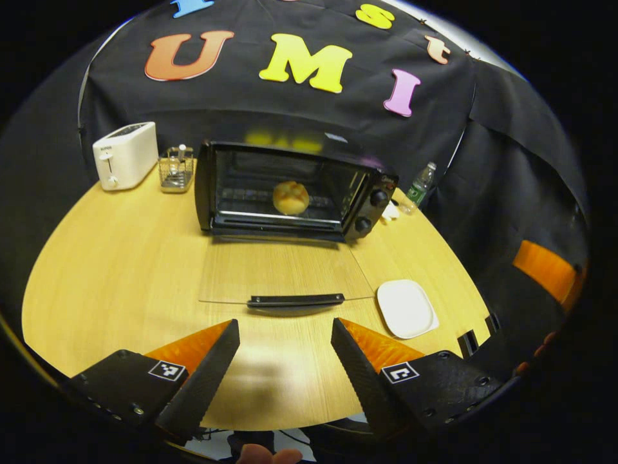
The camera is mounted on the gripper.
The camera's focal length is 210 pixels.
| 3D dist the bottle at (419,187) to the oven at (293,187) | 44.4 centimetres. |
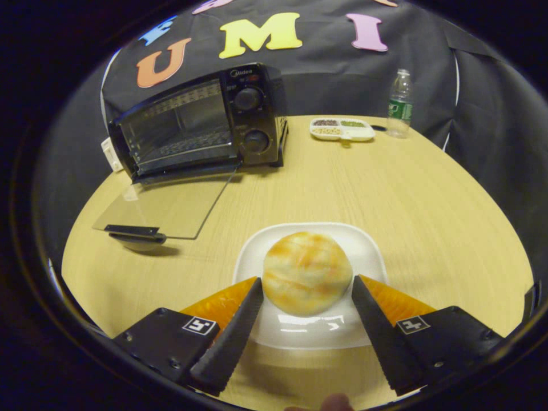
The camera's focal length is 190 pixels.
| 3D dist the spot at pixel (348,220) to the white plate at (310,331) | 14.3 centimetres. |
